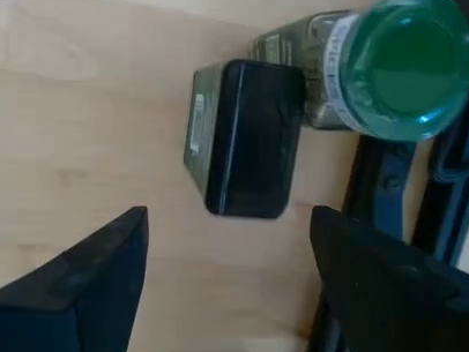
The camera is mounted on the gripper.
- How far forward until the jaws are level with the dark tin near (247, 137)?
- ~1.4 in
